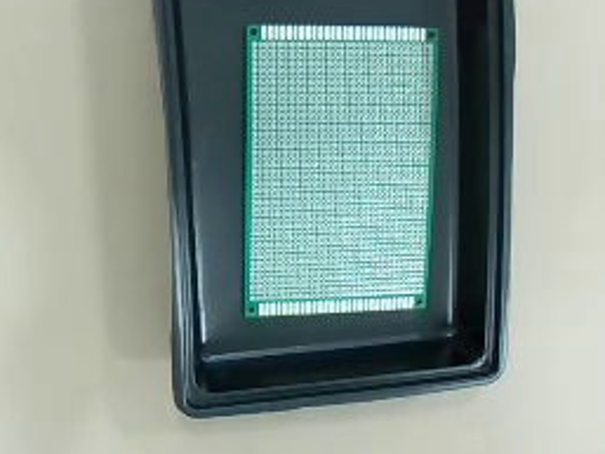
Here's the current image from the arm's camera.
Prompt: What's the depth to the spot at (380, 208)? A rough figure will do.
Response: 14 inches

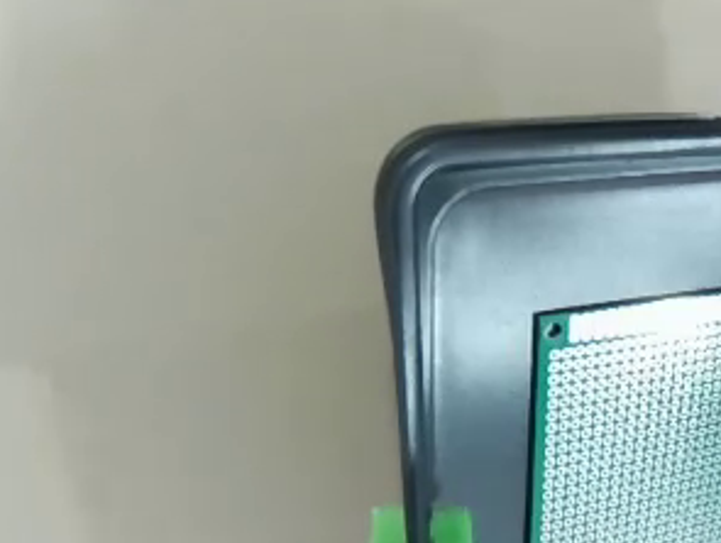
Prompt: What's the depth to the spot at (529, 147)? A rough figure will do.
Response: 4 inches

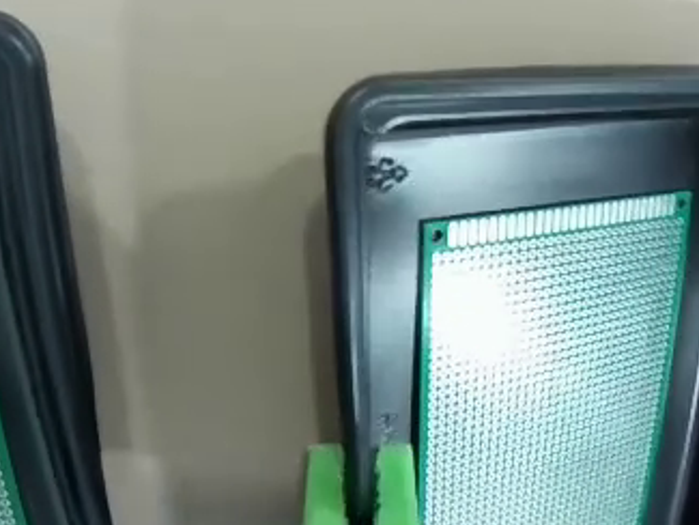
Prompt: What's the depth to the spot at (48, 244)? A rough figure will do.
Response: 5 inches

